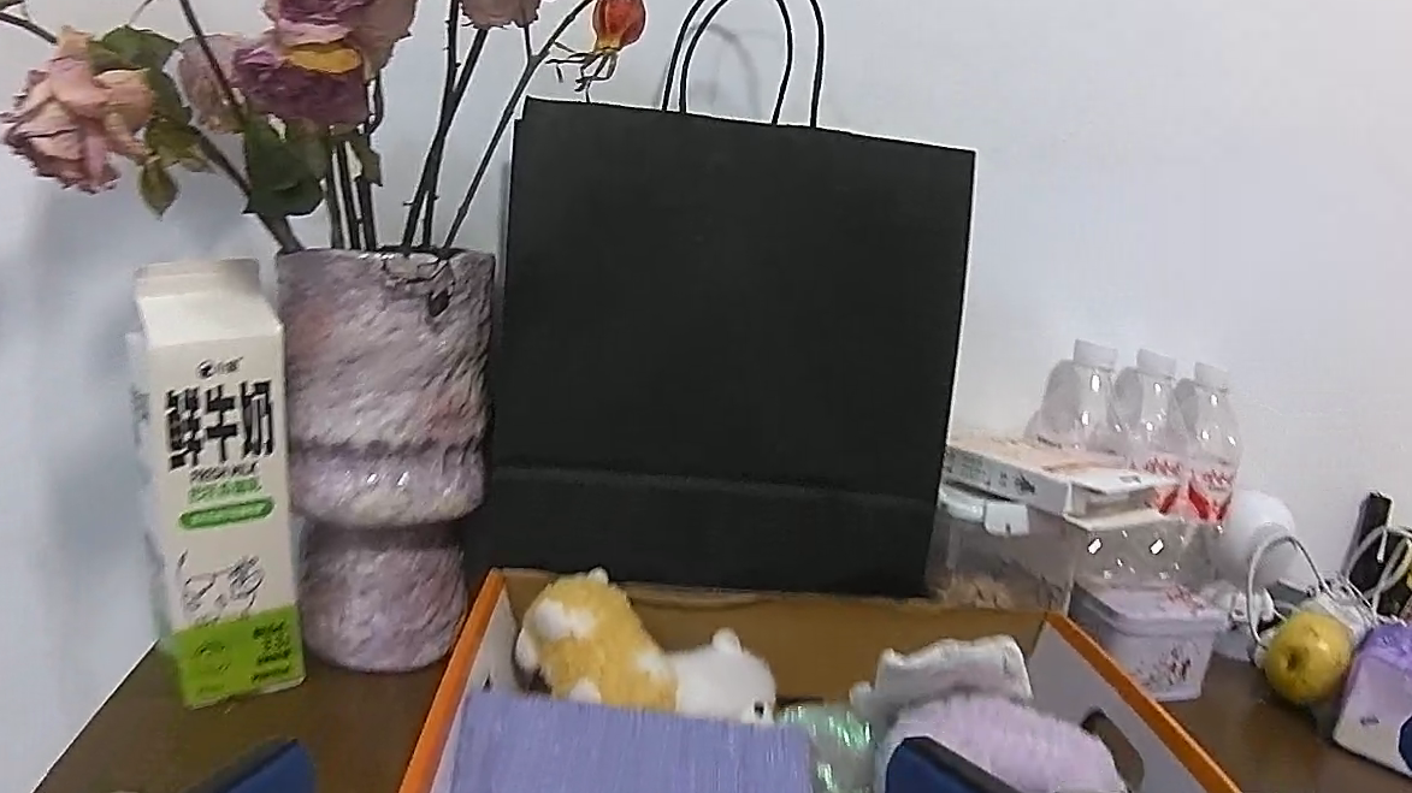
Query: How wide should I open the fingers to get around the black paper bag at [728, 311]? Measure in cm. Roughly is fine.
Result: ~25 cm
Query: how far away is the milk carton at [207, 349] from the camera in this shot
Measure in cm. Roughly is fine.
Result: ~40 cm
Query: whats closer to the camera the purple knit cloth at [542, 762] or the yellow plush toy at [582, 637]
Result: the purple knit cloth
